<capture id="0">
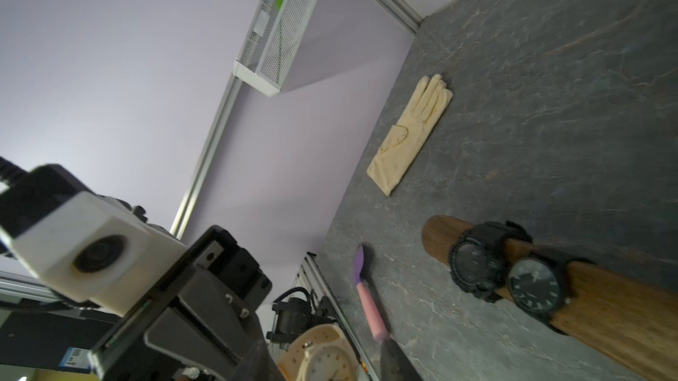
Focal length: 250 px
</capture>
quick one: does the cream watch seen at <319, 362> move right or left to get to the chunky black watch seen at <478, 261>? Right
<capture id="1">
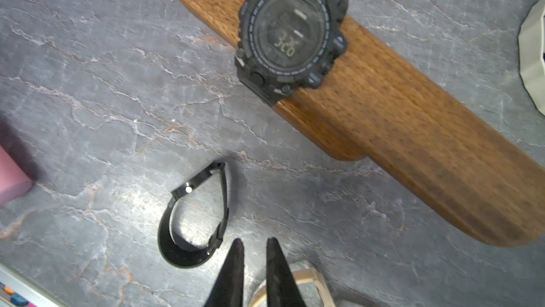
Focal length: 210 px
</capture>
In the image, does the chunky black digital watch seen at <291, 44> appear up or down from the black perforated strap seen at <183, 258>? Up
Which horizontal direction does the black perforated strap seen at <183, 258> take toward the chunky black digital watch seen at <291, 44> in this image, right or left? Right
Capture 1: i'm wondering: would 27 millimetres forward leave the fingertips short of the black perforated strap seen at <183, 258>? Yes
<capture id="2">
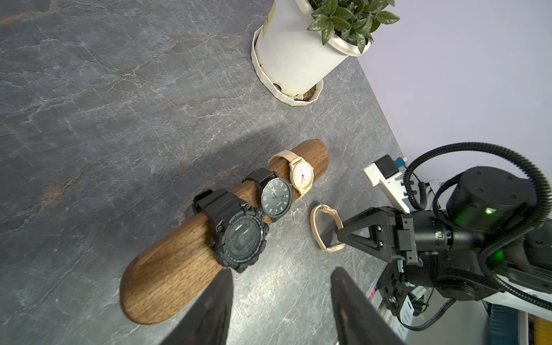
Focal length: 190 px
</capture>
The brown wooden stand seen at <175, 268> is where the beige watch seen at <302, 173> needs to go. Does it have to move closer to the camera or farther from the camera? Closer
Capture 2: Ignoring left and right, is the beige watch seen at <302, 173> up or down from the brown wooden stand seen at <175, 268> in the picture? Up
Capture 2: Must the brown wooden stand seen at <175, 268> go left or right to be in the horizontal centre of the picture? Right
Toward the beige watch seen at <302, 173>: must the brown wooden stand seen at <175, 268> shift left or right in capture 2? Right
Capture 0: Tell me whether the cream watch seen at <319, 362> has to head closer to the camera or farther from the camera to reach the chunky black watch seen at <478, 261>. Farther
